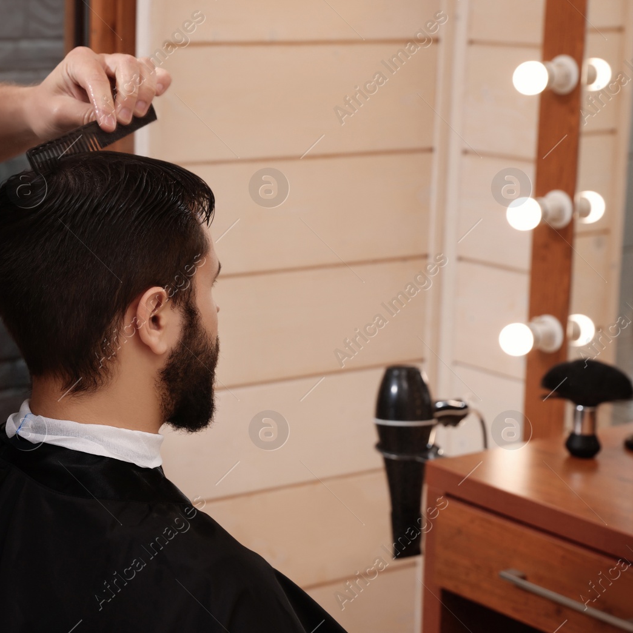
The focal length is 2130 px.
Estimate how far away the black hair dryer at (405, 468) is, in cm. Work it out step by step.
Opposite edges: (390, 365), (419, 554)
Real span: about 19.7 cm
Span in pixels = sqrt((419 - 390)^2 + (554 - 365)^2) = 191 px
Distance from the camera = focal length * real span / span in pixels = 2130 * 19.7 / 191 = 219.7 cm
